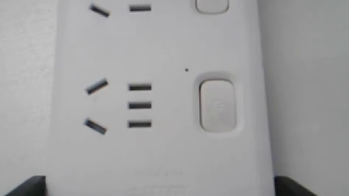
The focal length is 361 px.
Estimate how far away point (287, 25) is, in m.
0.15
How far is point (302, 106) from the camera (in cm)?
14.6
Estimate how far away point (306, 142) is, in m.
0.14
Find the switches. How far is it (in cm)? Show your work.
Pixel: (218, 105)
Opposite edges: (217, 78), (217, 132)
Apparent span = 132 − 78 = 54 px
Physical span ≈ 1.7 cm
Depth = focal length × physical span ÷ apparent span = 361 × 1.7 ÷ 54 = 11.4 cm
